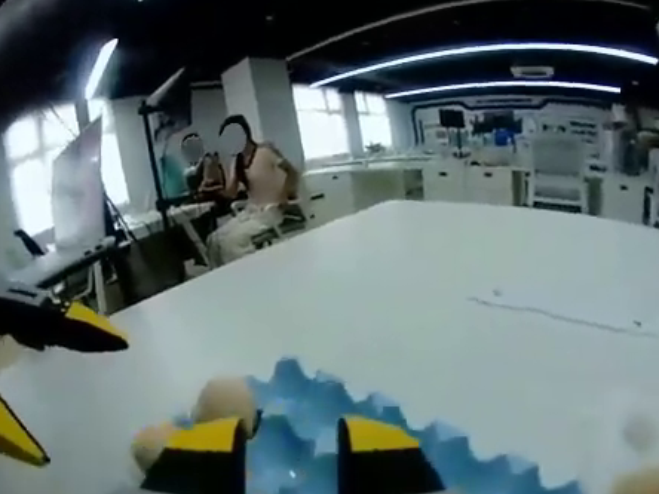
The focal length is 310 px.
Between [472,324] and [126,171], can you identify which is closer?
[472,324]

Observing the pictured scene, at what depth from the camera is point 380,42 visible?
3.982 metres

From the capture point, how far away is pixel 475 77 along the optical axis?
509.3 cm

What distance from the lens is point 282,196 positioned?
208.8 centimetres

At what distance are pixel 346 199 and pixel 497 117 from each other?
3.504 meters

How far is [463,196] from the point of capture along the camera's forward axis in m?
2.379

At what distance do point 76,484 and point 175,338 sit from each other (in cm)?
23.0

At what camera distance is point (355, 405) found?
185 mm

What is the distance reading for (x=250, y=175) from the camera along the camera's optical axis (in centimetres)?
202.1

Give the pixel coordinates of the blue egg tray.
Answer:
[435, 463]

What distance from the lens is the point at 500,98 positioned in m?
5.327

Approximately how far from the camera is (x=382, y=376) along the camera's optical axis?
0.814 ft

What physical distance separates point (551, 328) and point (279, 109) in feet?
14.819

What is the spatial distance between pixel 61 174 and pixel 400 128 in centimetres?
636.7

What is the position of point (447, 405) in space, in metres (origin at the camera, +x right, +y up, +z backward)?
(0.093, -0.116, -0.201)

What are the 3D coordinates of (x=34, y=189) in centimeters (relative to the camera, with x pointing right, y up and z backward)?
(-367.7, 87.2, -258.1)

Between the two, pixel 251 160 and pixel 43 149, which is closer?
pixel 251 160

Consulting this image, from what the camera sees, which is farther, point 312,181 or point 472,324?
point 312,181
